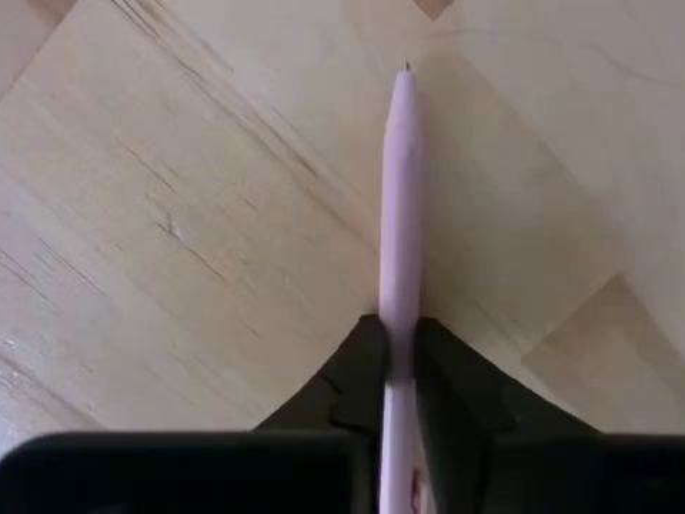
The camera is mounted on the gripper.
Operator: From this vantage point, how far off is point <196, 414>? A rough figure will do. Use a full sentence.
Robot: The distance between the lens and point <196, 414> is 11 centimetres.
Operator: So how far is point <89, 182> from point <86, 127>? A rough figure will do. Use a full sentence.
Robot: Measured in 3D, the distance from point <89, 182> to point <86, 127> is 1 centimetre.
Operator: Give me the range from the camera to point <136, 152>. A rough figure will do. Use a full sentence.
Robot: Seen from the camera, point <136, 152> lies at a depth of 10 centimetres.
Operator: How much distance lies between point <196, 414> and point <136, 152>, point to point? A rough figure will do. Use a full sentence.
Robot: A straight line from point <196, 414> to point <136, 152> would be 6 centimetres long.
